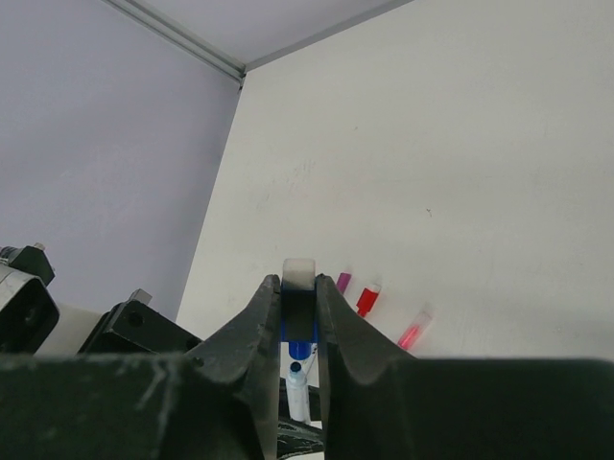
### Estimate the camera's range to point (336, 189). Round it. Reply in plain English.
About 21 inches from the camera.

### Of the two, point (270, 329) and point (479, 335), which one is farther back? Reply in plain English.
The more distant is point (479, 335).

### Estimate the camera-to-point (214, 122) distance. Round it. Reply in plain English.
The depth is 35 inches.

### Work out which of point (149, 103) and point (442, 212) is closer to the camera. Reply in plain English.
Point (442, 212) is closer.

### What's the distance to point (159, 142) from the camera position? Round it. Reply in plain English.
I'd say 32 inches.

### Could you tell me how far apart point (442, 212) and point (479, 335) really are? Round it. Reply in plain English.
Best guess: 5 inches.

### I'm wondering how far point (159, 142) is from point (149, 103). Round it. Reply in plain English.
It comes to 3 inches.

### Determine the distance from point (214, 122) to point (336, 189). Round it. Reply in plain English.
Close to 18 inches.

